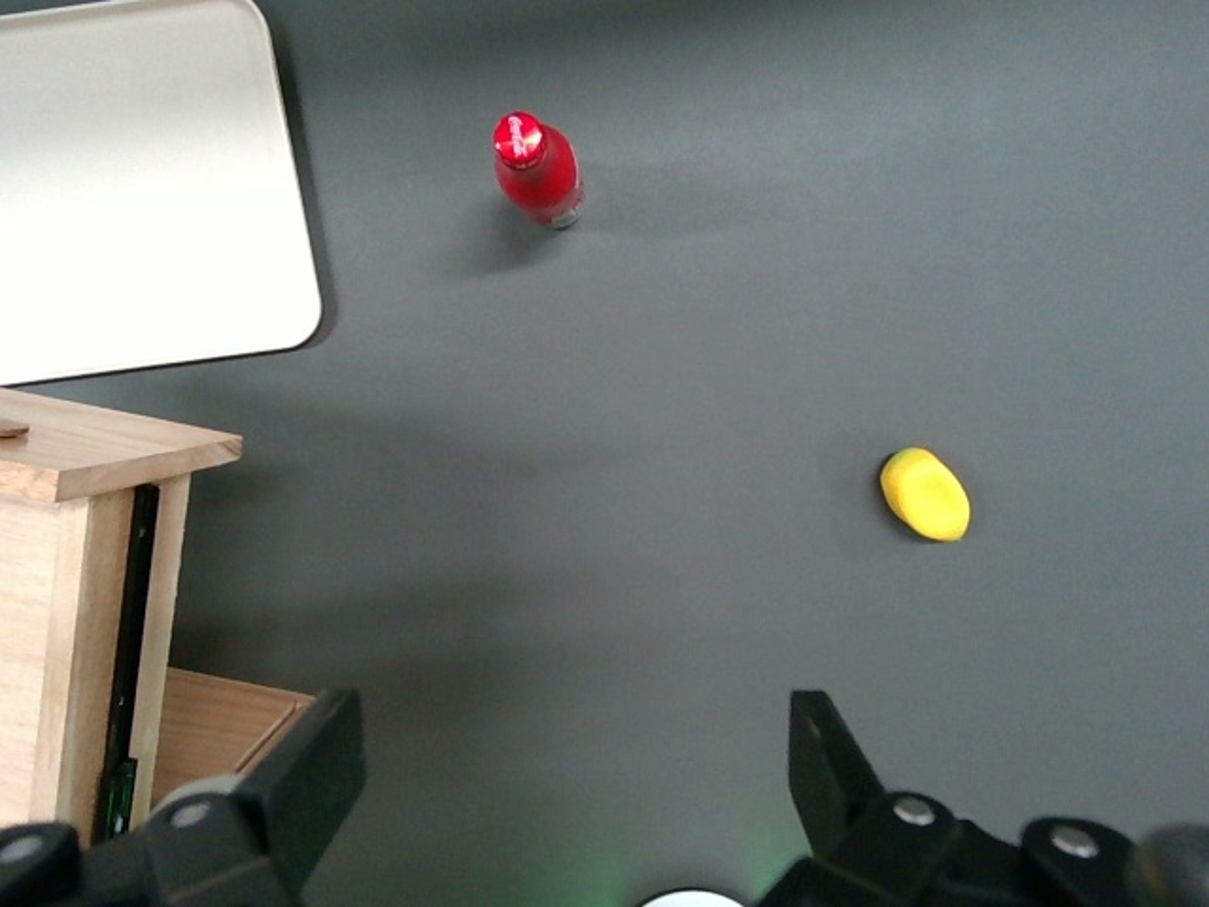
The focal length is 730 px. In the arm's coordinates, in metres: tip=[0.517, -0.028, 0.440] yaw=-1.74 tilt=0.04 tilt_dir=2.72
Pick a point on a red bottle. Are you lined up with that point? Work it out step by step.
Red bottle: at (535, 155)
Where the gripper would land: (609, 427)
Gap right in the picture ≈ -0.033 m
Gap up in the picture ≈ 0.175 m
Picture right, in the arm's axes = (cos(yaw), sin(yaw)) = (cos(-1.74), sin(-1.74)) = (-0.168, -0.986)
Picture up, in the arm's axes = (-sin(yaw), cos(yaw)) = (0.986, -0.168)
Move = gap right × picture right + gap up × picture up = -0.033 × (-0.168, -0.986) + 0.175 × (0.986, -0.168) = (0.178, 0.003) m
Goal = tip + move = (0.517, -0.028) + (0.178, 0.003) = (0.695, -0.025) m
Length of the move = √(0.178² + 0.003²) = 0.178 m
Lined up (within 0.02 m)? 0.178 ≥ 0.02, so no
